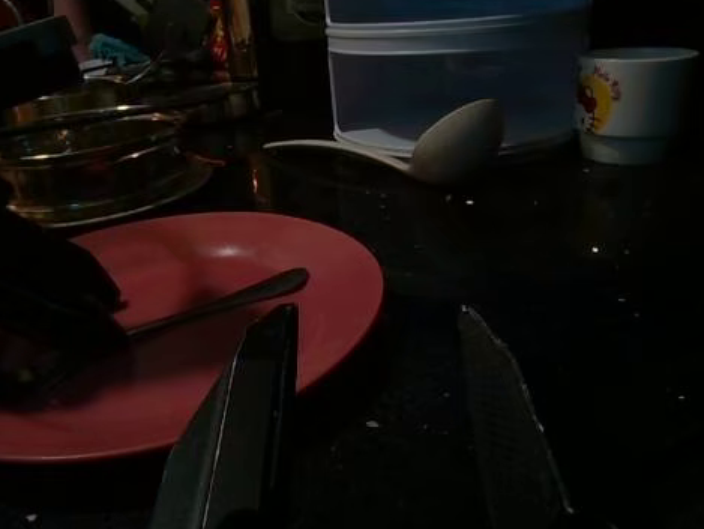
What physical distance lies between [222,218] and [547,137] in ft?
0.933

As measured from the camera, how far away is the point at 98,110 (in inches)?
24.07

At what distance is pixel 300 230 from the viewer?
0.367 metres

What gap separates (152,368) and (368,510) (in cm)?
12.1

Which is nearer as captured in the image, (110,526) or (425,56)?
(110,526)

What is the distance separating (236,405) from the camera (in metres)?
0.081

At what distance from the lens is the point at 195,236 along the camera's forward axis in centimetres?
38.3

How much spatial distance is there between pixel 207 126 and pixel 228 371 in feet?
2.260

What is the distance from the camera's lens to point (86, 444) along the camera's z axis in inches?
8.15

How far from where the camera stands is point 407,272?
0.342 metres

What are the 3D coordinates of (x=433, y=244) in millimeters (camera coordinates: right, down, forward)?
(49, -13, 375)

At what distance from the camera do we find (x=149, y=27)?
43.49 inches

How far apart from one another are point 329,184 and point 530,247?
0.194 m

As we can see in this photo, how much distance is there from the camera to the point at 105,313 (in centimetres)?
27.8

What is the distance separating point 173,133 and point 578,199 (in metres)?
0.310

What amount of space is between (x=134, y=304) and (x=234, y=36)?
559 millimetres

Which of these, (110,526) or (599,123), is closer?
(110,526)

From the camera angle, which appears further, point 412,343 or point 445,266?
point 445,266

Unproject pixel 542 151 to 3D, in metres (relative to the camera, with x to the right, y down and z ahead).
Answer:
(0.160, -0.096, 0.515)

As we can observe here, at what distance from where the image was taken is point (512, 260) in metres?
0.348

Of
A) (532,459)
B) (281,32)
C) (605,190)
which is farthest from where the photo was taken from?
(281,32)

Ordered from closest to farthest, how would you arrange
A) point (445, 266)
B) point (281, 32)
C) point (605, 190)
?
1. point (445, 266)
2. point (605, 190)
3. point (281, 32)

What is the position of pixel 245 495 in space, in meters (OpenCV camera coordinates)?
(-0.012, 0.026, 0.070)
